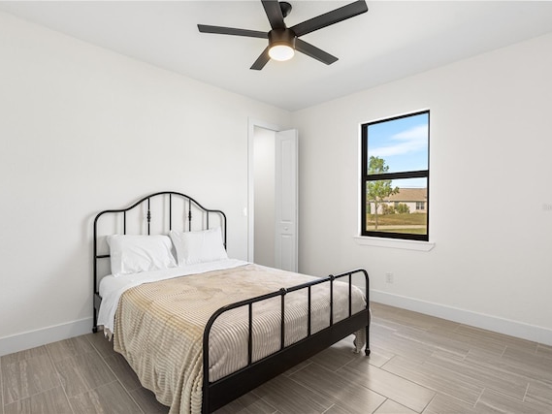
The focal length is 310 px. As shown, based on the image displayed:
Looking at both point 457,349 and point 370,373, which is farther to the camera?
point 457,349

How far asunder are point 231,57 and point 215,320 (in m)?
2.61

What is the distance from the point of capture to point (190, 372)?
1.49 m

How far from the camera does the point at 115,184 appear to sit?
3039 mm

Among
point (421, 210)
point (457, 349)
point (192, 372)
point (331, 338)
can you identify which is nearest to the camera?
point (192, 372)

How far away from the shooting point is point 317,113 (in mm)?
4592

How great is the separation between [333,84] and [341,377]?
3.21 m

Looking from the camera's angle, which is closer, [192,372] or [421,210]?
[192,372]

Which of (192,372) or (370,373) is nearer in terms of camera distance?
(192,372)

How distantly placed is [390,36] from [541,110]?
59.0 inches

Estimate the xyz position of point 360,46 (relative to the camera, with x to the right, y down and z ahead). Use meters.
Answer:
(0.79, -1.52, 2.93)

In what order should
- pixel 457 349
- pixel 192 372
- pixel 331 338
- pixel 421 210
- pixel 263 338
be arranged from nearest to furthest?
pixel 192 372 < pixel 263 338 < pixel 331 338 < pixel 457 349 < pixel 421 210

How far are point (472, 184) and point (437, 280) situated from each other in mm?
1095

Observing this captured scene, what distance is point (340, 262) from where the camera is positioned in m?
4.29

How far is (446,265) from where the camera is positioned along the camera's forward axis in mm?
3383

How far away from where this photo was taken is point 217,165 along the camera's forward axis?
3968 mm

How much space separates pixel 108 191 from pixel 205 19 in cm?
182

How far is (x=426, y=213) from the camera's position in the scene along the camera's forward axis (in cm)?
364

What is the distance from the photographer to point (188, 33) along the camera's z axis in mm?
2702

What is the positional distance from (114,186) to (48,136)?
0.69m

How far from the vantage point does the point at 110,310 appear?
2430 millimetres

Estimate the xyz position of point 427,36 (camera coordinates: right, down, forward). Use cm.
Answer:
(134, -152, 278)

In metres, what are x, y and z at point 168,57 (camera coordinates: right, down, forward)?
(-1.12, -1.54, 3.14)
